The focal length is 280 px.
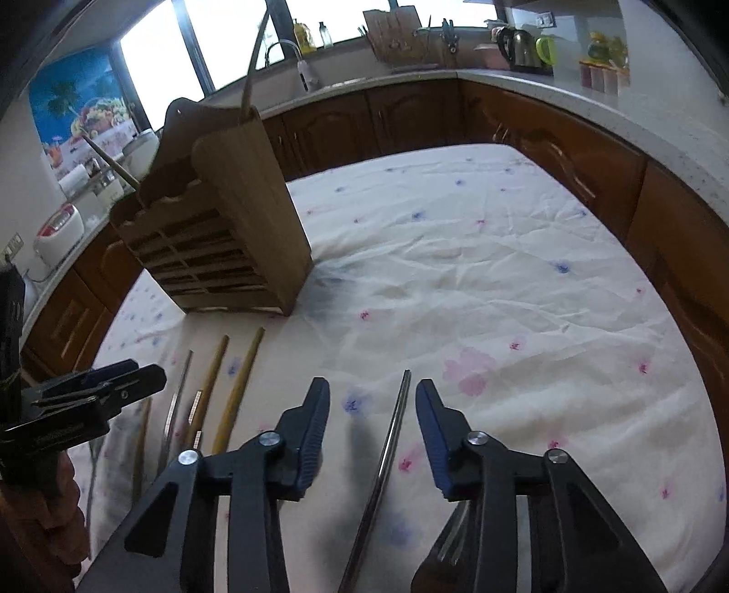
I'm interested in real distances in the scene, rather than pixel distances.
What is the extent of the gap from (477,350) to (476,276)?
6.0 centimetres

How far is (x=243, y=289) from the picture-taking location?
0.195m

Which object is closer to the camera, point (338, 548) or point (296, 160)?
point (338, 548)

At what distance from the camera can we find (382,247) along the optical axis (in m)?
0.228

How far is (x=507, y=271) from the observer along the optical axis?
18.1 centimetres

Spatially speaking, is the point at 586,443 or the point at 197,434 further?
the point at 197,434

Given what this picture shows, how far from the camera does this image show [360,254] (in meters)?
0.228

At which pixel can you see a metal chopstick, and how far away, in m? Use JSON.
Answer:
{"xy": [387, 456], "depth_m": 0.125}

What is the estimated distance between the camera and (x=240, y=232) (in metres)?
0.152

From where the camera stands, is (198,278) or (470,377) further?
(198,278)

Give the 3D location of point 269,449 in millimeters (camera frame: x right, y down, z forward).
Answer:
(-30, 40, 72)

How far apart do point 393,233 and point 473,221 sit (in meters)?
0.071

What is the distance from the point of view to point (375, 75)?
110.8 centimetres

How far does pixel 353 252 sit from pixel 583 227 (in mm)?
213

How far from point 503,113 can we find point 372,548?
2.599 feet

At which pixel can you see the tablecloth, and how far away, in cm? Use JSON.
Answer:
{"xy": [501, 283], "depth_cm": 17.5}

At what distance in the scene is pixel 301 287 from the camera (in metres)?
0.220

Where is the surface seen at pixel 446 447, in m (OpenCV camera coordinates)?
(0.023, 0.040, 0.076)

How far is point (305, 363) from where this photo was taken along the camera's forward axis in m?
0.172
